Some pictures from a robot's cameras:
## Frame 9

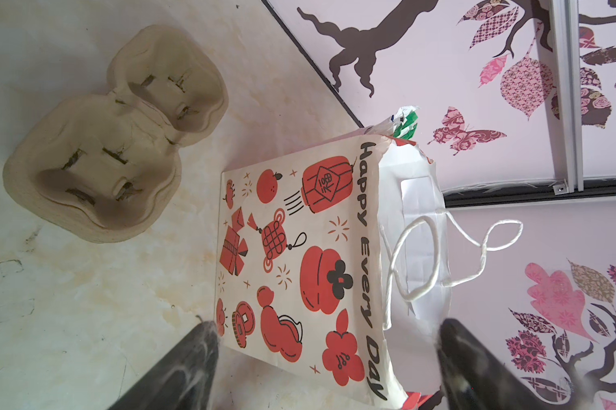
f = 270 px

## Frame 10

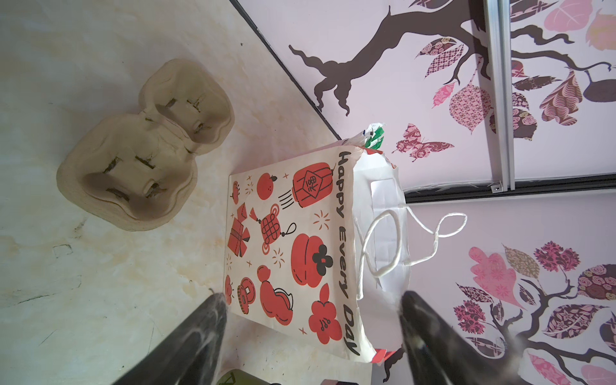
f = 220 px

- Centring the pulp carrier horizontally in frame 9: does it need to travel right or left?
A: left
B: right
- B: right
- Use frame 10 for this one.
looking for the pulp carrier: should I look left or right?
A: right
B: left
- B: left
